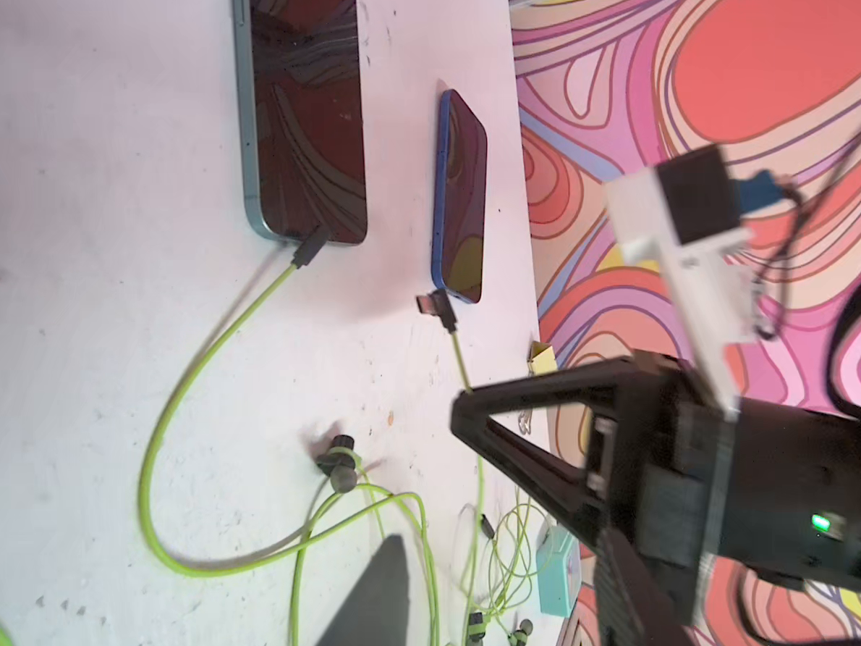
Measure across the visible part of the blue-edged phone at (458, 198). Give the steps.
Physical span ≈ 15.0 cm
Edges: (455, 297), (463, 99)
Apparent span = √((463 − 455)² + (297 − 99)²) = 198 px
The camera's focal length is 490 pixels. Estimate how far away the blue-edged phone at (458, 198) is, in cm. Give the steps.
Depth = focal length × physical span ÷ apparent span = 490 × 15.0 ÷ 198 = 37.1 cm
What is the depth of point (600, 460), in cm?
19.8
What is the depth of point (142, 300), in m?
0.15
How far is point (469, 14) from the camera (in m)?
0.44
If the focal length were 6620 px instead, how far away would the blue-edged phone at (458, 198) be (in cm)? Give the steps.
Depth = focal length × physical span ÷ apparent span = 6620 × 15.0 ÷ 198 = 501.5 cm
